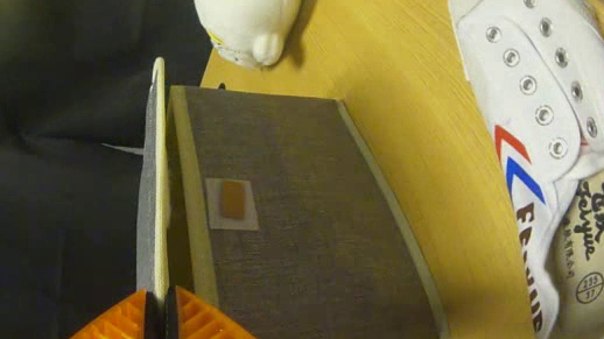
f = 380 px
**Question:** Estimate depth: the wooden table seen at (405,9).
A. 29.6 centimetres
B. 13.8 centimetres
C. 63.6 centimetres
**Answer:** A.

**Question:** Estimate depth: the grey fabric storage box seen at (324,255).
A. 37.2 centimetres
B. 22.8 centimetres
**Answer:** B.

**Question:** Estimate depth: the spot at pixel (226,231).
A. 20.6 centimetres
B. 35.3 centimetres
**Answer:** A.

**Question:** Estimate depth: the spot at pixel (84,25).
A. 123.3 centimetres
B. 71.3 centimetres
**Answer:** B.

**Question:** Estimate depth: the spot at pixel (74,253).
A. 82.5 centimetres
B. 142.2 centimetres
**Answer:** A.

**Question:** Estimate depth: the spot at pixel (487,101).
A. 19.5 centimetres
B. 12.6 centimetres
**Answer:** A.

